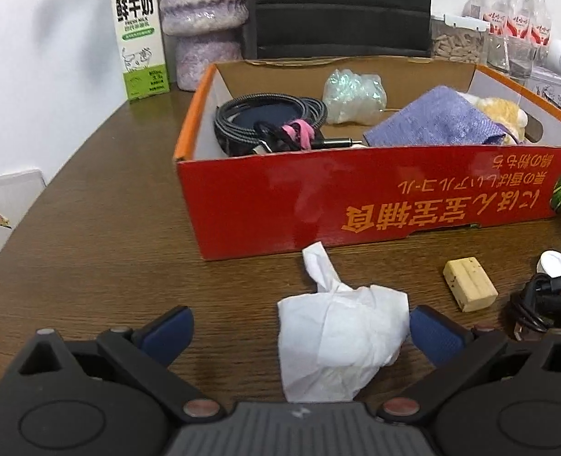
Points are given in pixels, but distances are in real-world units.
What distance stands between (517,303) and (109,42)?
70.6 centimetres

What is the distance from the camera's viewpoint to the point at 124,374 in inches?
2.95

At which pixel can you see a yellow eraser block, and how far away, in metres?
[469, 284], 0.166 metres

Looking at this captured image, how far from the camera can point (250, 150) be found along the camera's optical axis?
0.738 feet

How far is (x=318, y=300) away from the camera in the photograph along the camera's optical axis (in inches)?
6.12

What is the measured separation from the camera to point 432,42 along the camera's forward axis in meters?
0.433

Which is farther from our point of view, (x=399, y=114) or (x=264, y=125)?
(x=399, y=114)

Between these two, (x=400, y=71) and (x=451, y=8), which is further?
(x=451, y=8)

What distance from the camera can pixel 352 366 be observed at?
0.132 meters

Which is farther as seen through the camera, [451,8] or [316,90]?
[451,8]

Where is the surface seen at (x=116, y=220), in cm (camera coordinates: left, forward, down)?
(13.1, 25.1, -0.6)

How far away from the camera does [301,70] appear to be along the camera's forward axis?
348 mm

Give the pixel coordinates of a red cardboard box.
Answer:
(397, 197)

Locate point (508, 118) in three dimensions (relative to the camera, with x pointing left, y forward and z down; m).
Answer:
(-0.206, 0.250, -0.101)

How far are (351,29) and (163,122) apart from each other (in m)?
0.291

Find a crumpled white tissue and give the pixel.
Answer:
[342,339]

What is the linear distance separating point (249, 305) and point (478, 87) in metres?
0.381

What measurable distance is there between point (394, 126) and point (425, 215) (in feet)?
0.415

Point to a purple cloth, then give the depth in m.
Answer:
[434,119], 0.251 m

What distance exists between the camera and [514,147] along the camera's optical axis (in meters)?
0.168

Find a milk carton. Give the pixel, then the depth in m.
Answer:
(141,27), 0.428 m

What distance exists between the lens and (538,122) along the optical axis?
0.854 ft

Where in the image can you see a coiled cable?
(268, 124)
